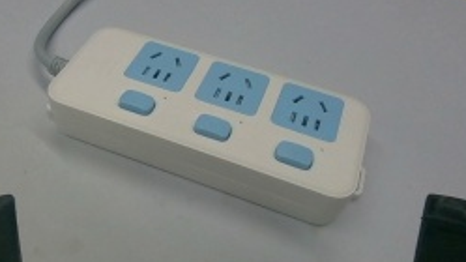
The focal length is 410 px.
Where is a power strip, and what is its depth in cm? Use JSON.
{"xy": [257, 133], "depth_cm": 20.4}
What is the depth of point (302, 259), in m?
0.20
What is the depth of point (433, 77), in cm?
27.7
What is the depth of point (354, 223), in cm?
21.0
